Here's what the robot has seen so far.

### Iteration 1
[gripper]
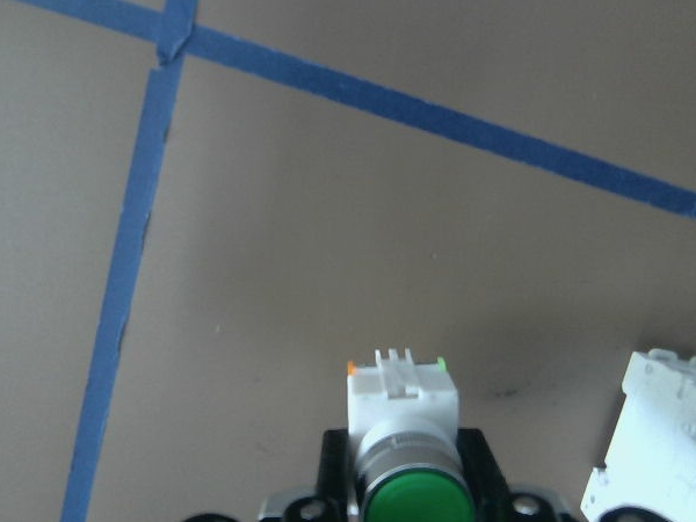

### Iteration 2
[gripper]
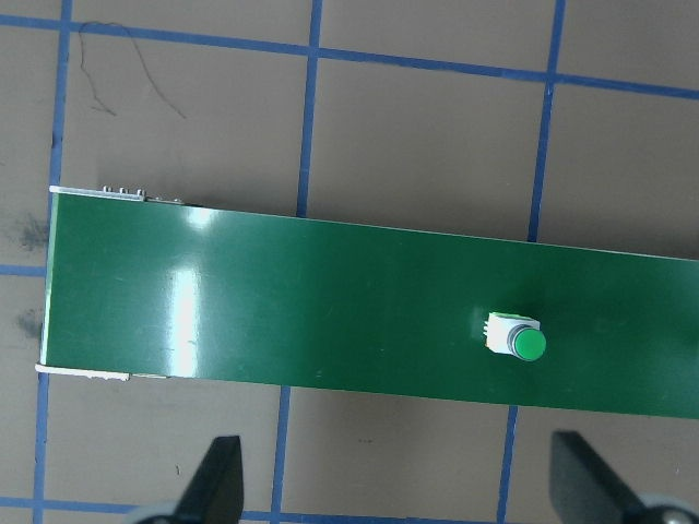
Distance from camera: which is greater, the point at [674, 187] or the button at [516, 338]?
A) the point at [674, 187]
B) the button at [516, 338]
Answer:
A
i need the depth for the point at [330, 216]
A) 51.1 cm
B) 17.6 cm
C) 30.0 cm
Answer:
A
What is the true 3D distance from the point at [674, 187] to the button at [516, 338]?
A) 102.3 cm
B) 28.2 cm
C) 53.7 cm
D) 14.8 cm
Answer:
B
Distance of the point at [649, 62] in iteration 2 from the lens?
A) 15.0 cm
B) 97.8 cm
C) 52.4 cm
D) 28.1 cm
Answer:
C
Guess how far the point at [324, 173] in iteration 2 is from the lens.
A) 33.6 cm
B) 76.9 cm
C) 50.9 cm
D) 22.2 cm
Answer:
C
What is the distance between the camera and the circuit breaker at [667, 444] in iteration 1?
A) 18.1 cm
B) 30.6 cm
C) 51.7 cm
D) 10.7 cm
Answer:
A
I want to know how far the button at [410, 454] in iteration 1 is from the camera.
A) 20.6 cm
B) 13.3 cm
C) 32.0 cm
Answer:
B
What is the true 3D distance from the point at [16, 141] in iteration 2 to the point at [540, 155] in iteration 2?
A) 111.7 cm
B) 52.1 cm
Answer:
B
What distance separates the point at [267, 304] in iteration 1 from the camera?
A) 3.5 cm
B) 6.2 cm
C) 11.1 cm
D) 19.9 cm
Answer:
D
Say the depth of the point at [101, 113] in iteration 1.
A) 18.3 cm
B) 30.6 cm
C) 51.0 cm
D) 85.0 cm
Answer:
A
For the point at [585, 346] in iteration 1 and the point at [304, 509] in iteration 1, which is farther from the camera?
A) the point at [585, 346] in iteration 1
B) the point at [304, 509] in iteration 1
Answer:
A
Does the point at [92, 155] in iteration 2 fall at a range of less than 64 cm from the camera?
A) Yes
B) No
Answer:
A
